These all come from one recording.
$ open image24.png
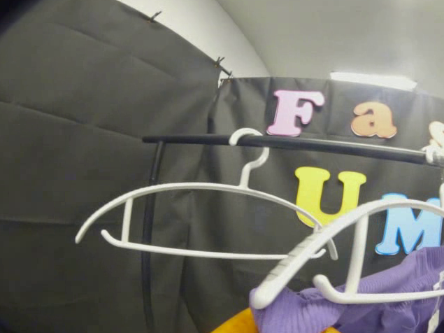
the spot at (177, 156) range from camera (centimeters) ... 106.3
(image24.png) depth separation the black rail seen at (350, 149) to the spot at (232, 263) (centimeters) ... 63.8
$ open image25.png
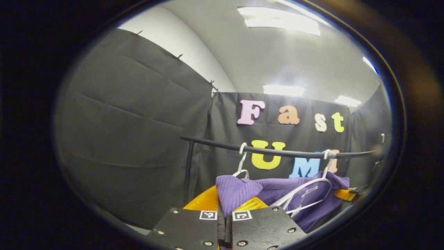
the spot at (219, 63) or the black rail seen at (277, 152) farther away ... spot at (219, 63)
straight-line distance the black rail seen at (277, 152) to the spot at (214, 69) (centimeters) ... 211.1
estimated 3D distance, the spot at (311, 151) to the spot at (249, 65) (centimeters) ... 229.4
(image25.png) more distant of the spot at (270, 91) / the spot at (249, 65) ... spot at (270, 91)
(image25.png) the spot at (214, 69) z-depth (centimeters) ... 188.0
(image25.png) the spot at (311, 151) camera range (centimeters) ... 75.9
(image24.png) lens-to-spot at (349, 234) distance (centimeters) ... 73.3
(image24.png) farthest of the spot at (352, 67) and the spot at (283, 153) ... spot at (352, 67)
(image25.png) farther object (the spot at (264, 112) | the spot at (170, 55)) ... spot at (264, 112)
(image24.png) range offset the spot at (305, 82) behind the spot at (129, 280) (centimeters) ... 40.1
